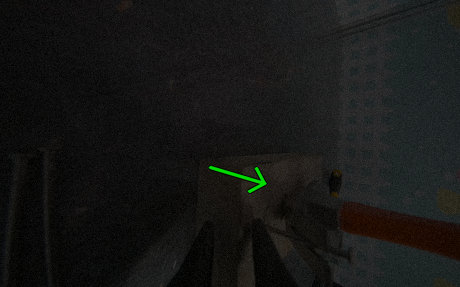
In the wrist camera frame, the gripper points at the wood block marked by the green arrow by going up.
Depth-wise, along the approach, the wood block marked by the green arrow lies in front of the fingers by 2.0 centimetres.
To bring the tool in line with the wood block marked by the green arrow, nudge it right.
